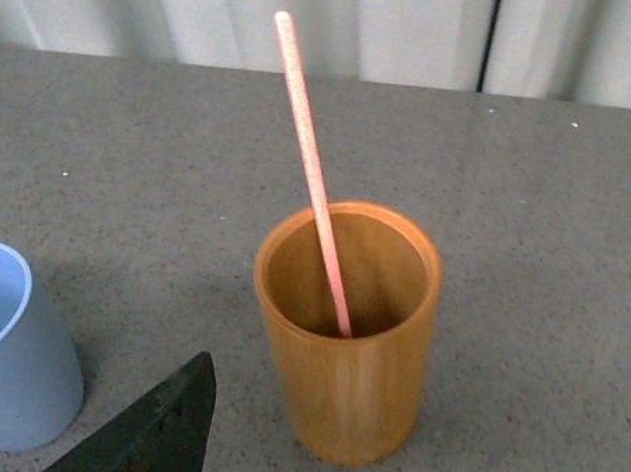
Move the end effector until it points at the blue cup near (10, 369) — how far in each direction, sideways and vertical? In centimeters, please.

17.6 cm to the left, then 10.1 cm down

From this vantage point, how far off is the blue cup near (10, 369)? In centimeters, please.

24.5 cm

